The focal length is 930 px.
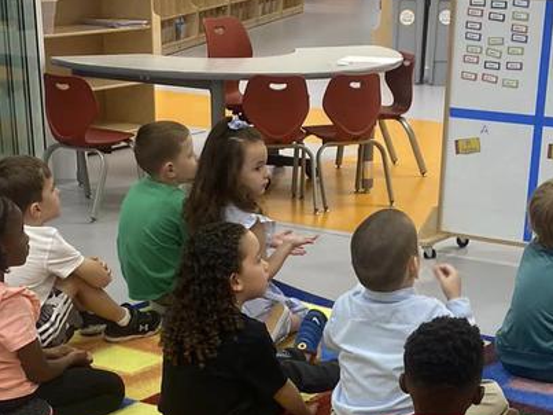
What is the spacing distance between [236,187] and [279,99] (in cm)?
150

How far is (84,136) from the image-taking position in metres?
4.75

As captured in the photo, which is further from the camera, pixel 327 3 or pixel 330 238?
pixel 327 3

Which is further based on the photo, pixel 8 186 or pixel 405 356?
pixel 8 186

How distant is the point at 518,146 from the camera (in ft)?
13.0

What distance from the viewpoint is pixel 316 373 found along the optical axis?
113 inches

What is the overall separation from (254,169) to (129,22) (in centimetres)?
307

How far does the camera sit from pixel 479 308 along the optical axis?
374 cm

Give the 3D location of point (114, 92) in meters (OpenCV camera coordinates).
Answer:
(-1.05, -0.75, 6.11)

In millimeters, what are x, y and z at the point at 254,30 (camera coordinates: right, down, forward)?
(-280, -2275, 11962)

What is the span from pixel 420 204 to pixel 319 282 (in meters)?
1.29

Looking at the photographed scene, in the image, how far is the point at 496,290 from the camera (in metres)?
3.93

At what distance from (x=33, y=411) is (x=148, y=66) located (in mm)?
2449

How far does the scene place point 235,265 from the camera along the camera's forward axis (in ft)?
8.01

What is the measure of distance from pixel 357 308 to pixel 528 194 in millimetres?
1864

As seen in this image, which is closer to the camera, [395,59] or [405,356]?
[405,356]

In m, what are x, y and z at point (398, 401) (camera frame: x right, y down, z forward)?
(0.31, 0.49, 2.36)

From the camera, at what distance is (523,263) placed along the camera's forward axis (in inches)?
118

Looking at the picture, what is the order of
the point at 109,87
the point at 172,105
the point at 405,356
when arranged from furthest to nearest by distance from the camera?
the point at 172,105
the point at 109,87
the point at 405,356

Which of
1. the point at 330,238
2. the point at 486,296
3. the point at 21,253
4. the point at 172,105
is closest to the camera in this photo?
the point at 21,253

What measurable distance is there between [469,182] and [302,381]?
162cm

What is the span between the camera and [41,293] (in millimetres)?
3176

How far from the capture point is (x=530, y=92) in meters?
3.90
